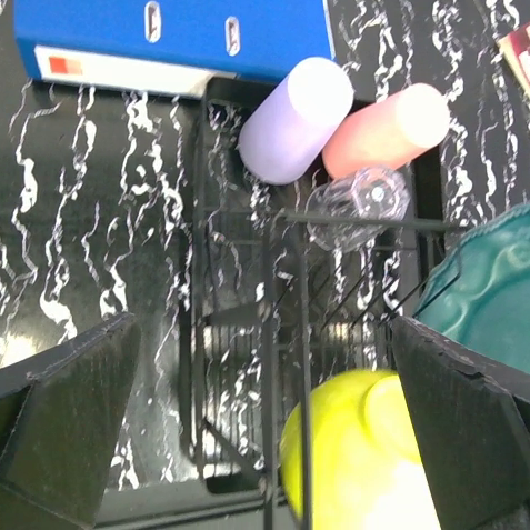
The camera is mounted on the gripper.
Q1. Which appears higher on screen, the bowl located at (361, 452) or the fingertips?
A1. The fingertips are higher in the photo.

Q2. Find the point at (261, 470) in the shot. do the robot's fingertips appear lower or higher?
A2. In the shot, the robot's fingertips appear higher than the point at (261, 470).

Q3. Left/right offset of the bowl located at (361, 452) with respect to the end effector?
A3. Should be 4.5 cm right.

